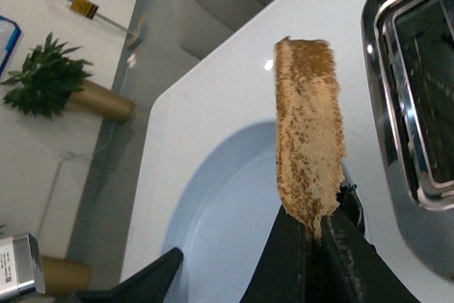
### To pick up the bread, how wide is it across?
Around 0.6 in, I'd say.

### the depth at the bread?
Looks like 3.8 in.

